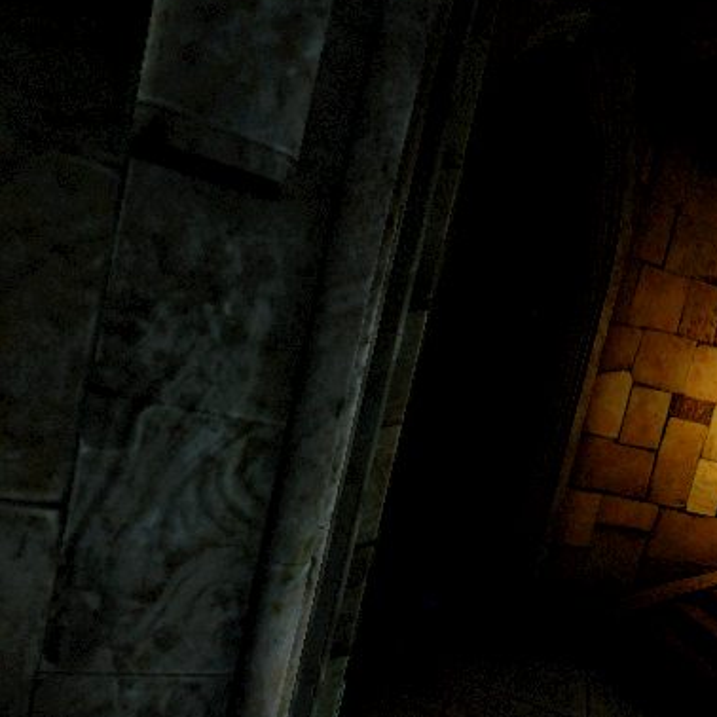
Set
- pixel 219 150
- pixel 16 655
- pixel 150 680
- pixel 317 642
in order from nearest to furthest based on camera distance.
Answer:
1. pixel 219 150
2. pixel 16 655
3. pixel 150 680
4. pixel 317 642

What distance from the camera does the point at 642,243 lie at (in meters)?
6.39

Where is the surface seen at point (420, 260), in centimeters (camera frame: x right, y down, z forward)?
(18, -27, 179)

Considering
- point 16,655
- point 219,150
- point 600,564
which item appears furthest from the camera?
point 600,564

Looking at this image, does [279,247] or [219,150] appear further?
[279,247]

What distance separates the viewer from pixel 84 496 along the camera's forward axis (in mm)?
716

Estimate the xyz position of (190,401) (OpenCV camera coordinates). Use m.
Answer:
(-0.20, 0.06, 0.75)

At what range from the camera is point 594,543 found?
21.4 feet

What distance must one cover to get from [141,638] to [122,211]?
514mm

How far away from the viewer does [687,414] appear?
6.67 meters

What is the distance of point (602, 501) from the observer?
21.4 ft

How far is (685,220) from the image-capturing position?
6.55 metres

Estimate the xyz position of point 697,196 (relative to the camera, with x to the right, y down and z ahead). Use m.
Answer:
(3.65, -1.71, 6.56)

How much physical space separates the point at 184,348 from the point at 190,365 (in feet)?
0.07

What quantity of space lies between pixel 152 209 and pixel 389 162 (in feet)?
0.94

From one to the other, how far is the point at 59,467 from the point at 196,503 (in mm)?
158

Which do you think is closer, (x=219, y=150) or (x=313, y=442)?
(x=219, y=150)

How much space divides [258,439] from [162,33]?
0.44 meters

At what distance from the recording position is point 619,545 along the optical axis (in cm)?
661

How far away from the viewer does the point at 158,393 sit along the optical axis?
735 millimetres

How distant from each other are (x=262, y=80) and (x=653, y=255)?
671 centimetres

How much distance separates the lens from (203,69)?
0.61 metres
